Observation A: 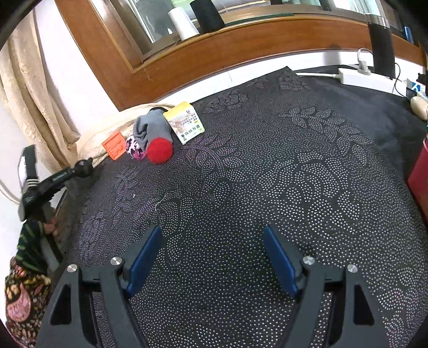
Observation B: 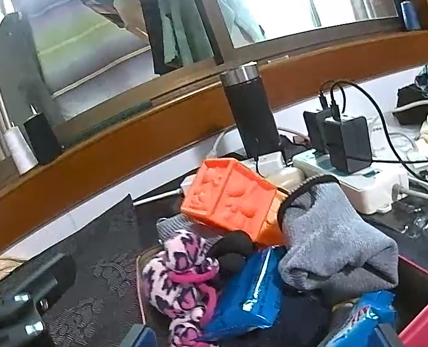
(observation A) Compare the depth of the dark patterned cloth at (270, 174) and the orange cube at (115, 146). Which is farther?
The orange cube.

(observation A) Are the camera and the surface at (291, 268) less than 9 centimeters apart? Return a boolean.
True

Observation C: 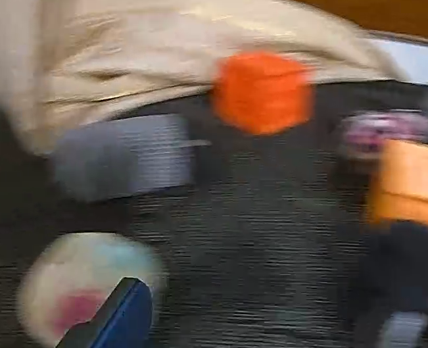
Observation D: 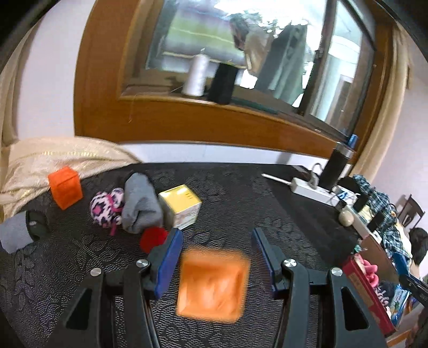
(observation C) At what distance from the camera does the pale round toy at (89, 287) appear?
16.9 centimeters.

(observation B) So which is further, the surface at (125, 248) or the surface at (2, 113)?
The surface at (2, 113).

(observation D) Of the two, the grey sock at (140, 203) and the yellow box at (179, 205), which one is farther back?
The yellow box.

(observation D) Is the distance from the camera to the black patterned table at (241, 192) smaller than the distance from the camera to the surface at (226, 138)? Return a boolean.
True

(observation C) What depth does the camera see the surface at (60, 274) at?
17.4 centimeters.

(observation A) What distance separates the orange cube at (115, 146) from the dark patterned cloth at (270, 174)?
35.7 centimeters.

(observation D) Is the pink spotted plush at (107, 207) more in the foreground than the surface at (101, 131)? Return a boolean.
True

